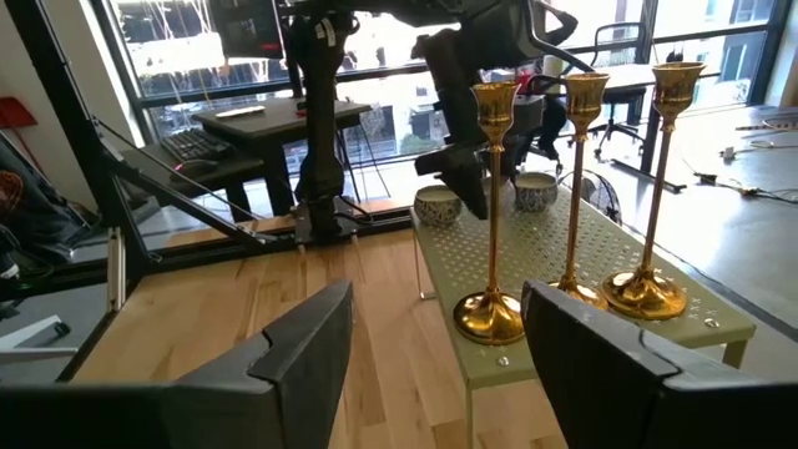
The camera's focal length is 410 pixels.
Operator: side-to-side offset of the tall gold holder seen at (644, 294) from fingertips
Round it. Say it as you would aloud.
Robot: nineteen centimetres to the right
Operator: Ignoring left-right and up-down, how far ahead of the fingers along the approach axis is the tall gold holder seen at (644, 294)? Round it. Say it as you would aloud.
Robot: twenty centimetres
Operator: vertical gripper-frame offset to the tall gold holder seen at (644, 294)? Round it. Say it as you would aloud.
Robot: twelve centimetres down
